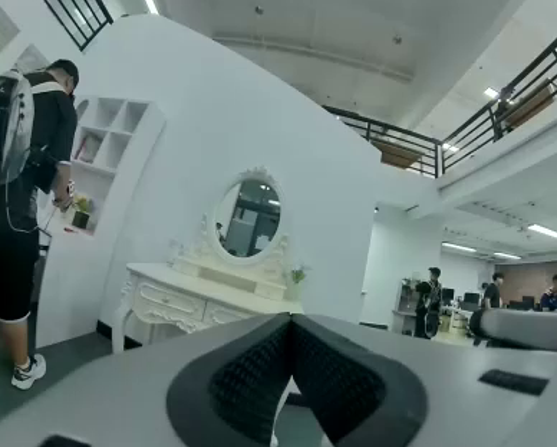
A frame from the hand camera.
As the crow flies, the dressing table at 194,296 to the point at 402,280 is 4.44 metres.
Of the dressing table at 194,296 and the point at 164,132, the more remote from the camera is the point at 164,132.
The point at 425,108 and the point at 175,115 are 5.63 metres apart.
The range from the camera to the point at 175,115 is 1.74 metres.
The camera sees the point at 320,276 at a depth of 1.49 metres.
